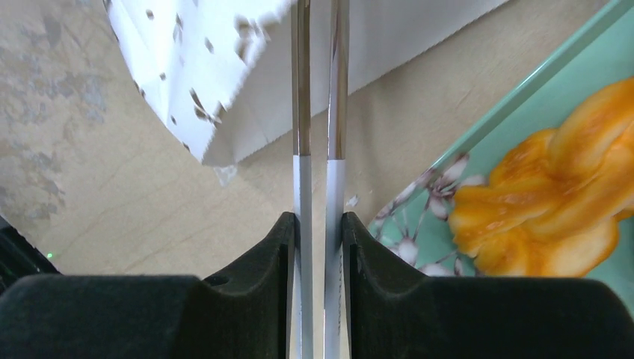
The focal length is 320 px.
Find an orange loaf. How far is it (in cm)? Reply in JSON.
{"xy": [534, 221], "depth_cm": 14.7}
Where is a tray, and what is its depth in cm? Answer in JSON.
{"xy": [591, 63], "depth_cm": 14.9}
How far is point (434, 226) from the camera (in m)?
0.183
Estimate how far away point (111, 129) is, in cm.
22.3
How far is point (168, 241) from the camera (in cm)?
23.4
